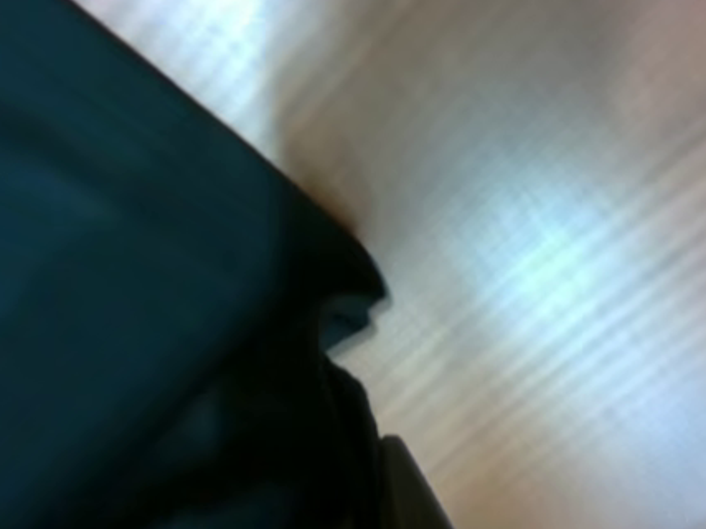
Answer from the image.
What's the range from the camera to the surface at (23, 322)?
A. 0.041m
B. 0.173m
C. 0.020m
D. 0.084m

B. 0.173m

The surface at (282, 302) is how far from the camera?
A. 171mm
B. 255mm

A. 171mm

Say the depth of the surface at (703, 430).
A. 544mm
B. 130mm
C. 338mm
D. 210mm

D. 210mm

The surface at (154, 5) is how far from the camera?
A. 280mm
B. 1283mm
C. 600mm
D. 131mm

D. 131mm

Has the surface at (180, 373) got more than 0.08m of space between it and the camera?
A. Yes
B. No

A. Yes

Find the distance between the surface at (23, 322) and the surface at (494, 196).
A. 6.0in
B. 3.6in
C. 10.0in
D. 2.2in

A. 6.0in

